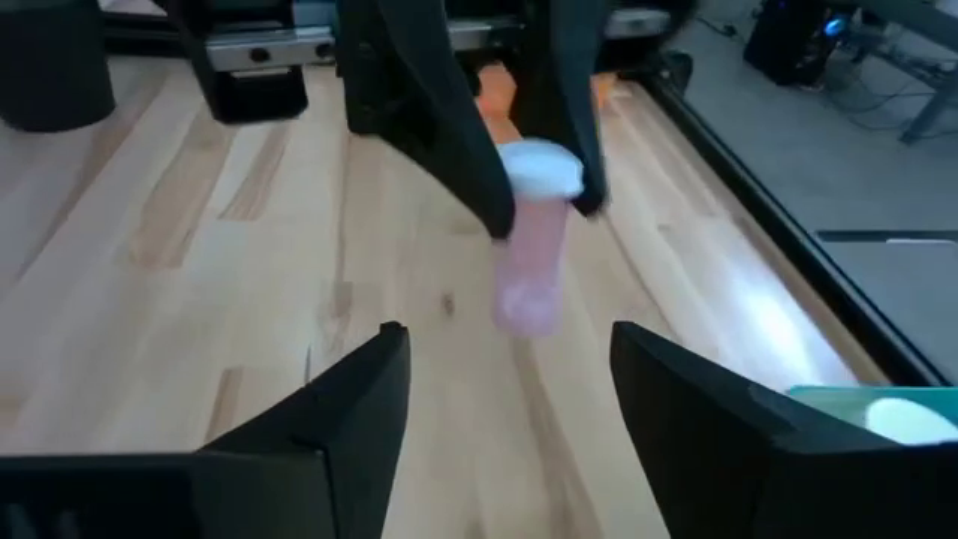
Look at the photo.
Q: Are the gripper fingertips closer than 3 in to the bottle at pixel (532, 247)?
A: yes
